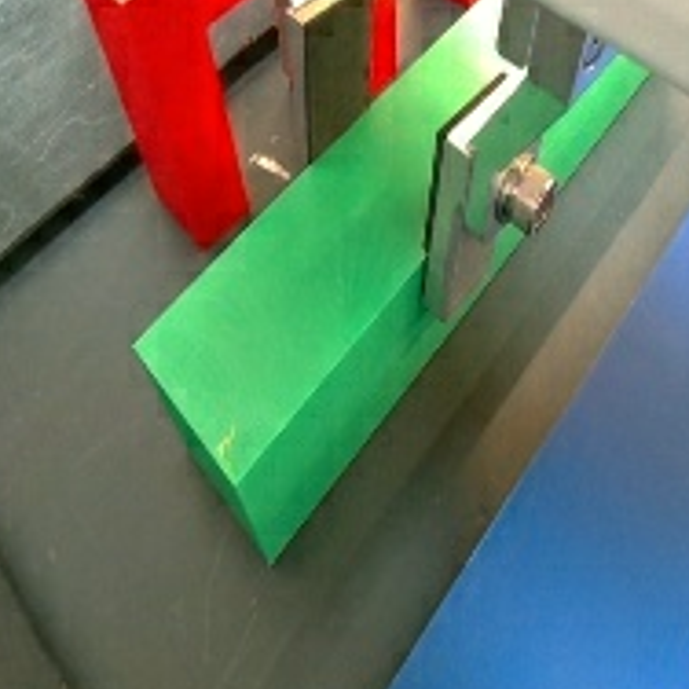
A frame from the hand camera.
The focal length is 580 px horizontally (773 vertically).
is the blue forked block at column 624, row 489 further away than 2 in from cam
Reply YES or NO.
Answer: YES.
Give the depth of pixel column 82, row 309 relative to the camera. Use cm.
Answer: 18.3 cm.
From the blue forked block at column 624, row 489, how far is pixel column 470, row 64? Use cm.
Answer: roughly 10.8 cm
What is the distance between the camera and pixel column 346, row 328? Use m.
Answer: The depth is 0.126 m.
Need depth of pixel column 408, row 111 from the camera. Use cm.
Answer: Close to 15.6 cm.
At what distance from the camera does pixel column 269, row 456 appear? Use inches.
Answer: Depth: 4.6 in.
